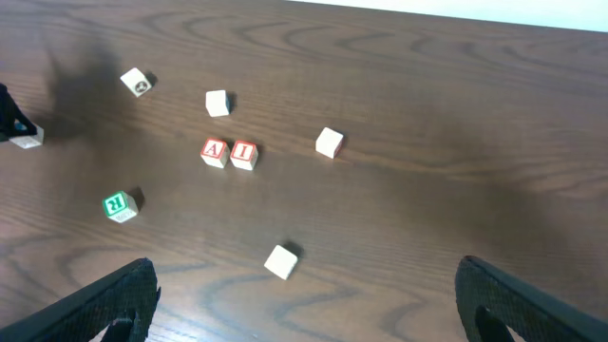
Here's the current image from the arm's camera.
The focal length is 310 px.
Exercise: find the lateral displacement from the fingertips to the cube at [121, 210]. Left: 25 cm
Determine how far the end effector tips are from the block at [281, 261]. 30 cm
After going 58 cm forward, am I still short of the cube at [121, 210]? (yes/no) No
